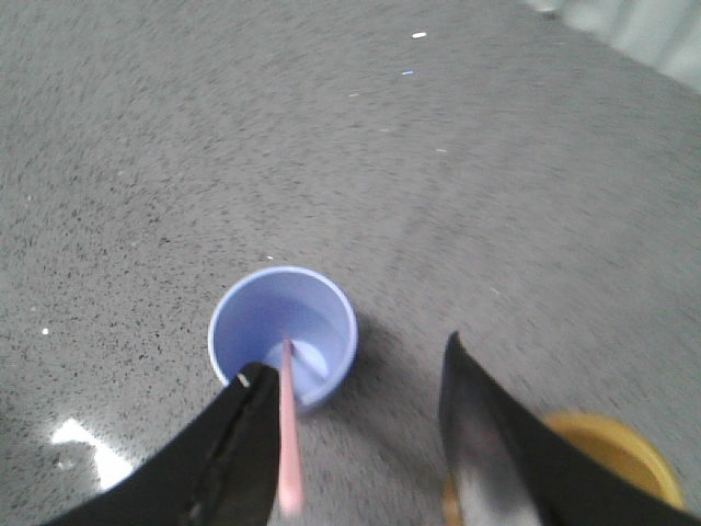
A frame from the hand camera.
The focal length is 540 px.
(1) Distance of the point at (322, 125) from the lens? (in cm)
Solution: 47 cm.
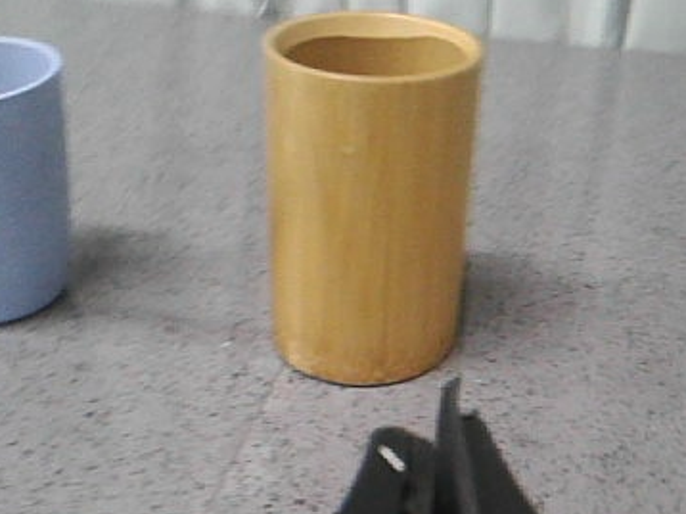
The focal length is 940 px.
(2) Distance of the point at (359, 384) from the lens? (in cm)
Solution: 38 cm.
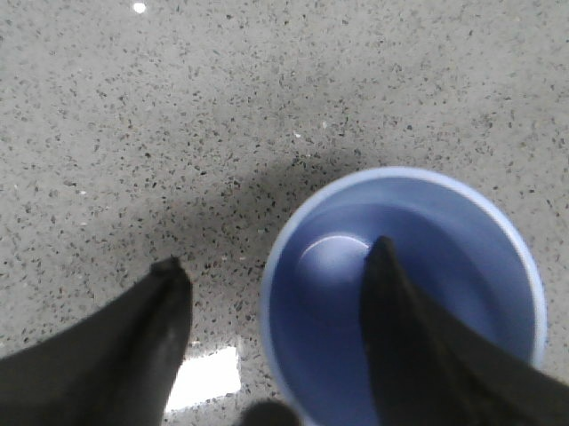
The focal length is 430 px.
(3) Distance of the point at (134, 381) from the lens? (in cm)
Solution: 8 cm.
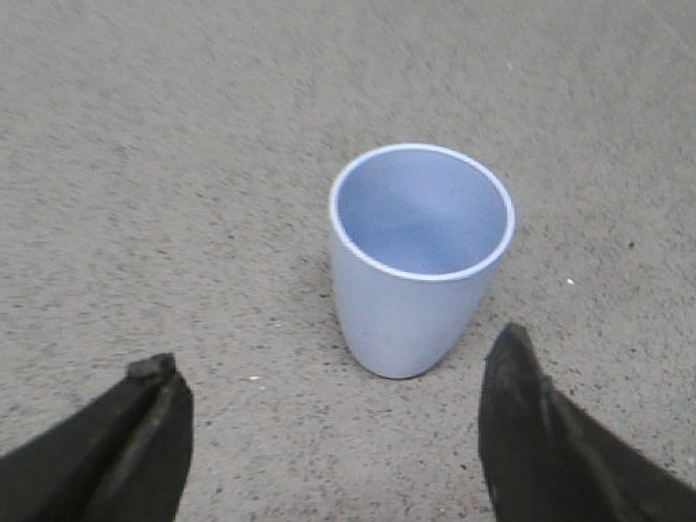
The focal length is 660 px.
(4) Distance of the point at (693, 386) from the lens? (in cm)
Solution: 35 cm.
